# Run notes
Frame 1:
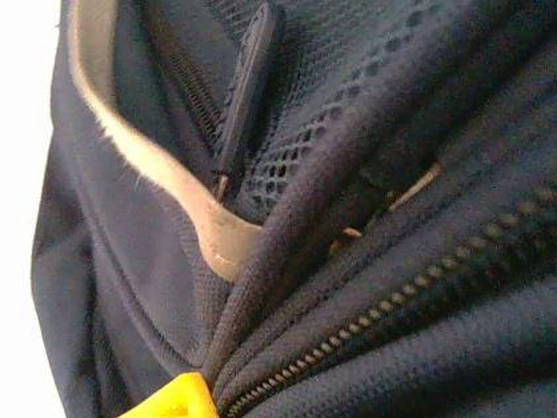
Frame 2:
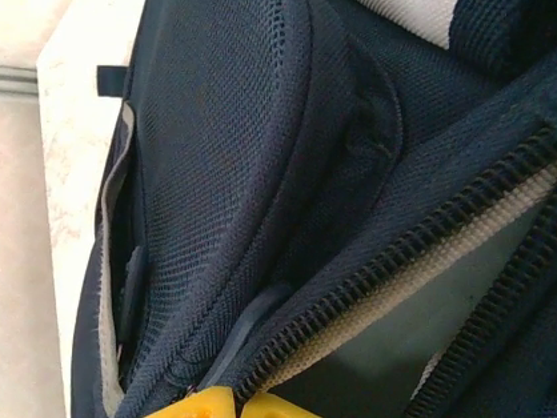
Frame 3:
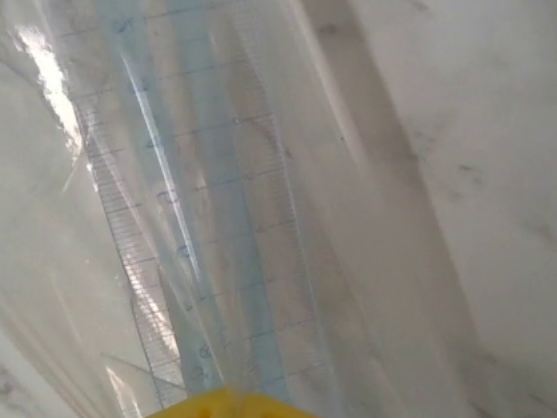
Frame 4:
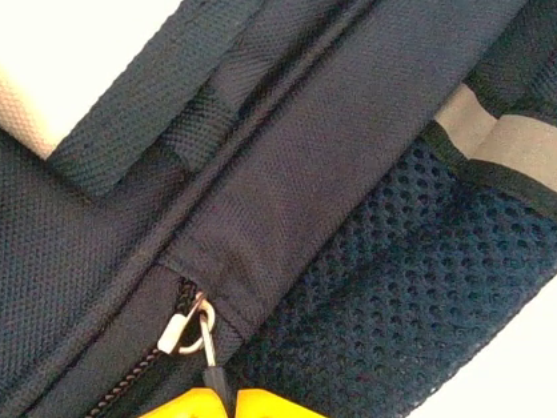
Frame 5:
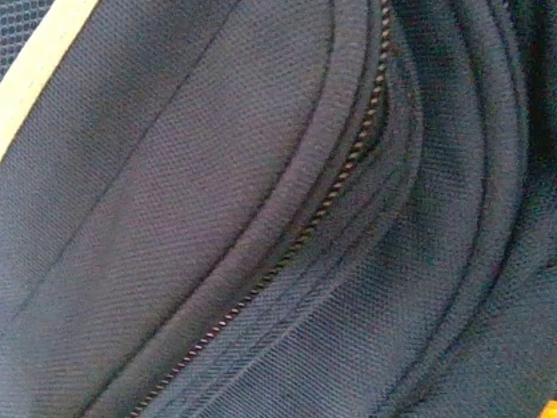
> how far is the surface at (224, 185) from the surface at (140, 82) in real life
About 2.3 centimetres.
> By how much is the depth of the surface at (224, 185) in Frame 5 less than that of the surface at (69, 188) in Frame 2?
50.0 centimetres.
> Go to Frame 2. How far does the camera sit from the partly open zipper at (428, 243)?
About 7.9 centimetres.
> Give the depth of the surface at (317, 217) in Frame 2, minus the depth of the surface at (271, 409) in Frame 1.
2.8 centimetres.
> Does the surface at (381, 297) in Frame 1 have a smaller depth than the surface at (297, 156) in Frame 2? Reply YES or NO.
YES.
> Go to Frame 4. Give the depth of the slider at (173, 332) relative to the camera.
About 9.7 centimetres.
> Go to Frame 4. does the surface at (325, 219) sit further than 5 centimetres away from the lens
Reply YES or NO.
YES.
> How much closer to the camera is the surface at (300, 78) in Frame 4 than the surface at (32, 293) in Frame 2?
57.8 centimetres.
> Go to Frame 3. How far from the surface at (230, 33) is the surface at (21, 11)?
About 4.9 centimetres.
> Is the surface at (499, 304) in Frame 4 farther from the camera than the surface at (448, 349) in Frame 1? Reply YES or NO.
YES.
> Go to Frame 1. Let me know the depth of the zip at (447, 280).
About 7.0 centimetres.
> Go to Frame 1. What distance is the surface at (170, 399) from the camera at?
About 8.2 centimetres.
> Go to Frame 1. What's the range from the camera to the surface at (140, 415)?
About 7.7 centimetres.
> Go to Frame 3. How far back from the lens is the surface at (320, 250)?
About 11.8 centimetres.
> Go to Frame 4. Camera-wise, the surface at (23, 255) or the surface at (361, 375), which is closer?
The surface at (23, 255).
